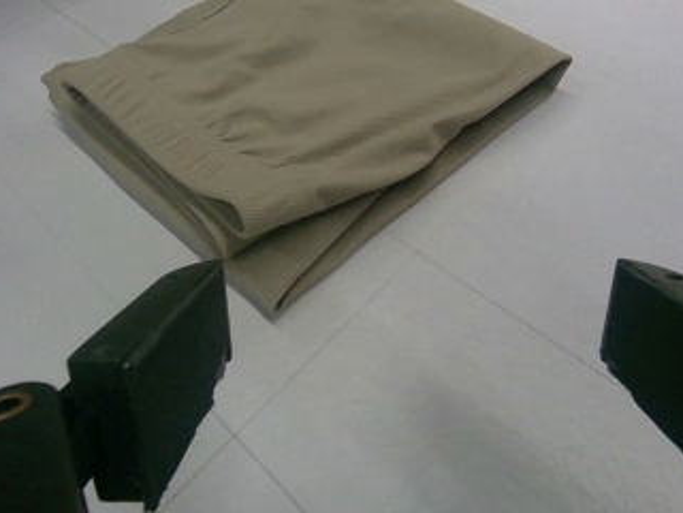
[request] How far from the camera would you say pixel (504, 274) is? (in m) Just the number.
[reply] 0.172
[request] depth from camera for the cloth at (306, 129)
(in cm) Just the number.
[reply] 20.4
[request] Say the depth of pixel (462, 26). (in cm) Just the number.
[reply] 21.8
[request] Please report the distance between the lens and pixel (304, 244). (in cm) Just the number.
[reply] 17.8
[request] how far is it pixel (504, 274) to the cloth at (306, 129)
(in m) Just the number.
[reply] 0.104
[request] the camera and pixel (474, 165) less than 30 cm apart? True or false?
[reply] true
